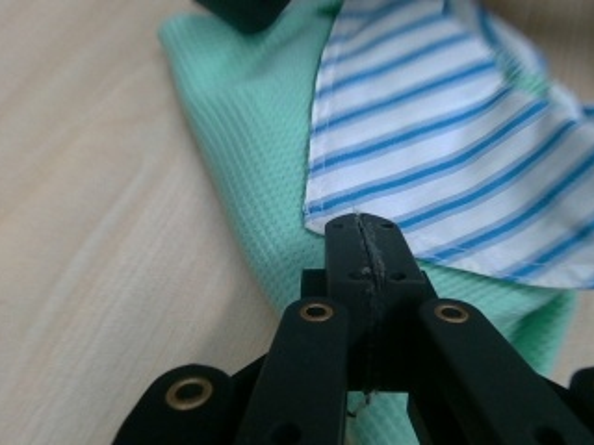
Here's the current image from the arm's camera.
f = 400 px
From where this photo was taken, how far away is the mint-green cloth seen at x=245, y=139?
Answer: 138 mm
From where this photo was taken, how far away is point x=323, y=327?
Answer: 66 mm
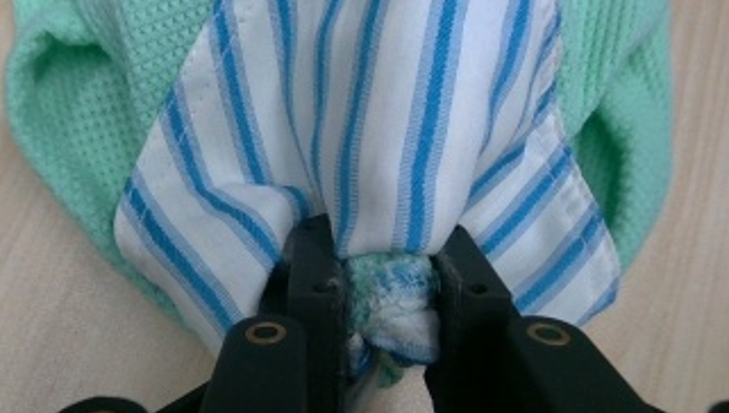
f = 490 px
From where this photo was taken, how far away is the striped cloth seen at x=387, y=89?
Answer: 77 mm
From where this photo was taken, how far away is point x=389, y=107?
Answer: 77 mm
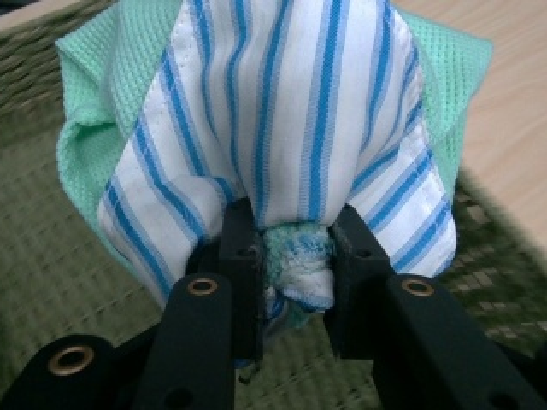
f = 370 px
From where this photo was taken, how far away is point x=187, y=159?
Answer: 97 mm
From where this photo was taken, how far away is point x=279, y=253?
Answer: 86 mm
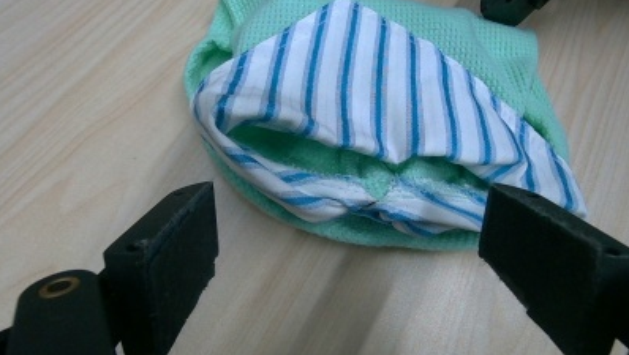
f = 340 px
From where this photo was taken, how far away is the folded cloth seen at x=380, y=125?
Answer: 127 mm
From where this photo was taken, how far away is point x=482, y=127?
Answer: 129 mm
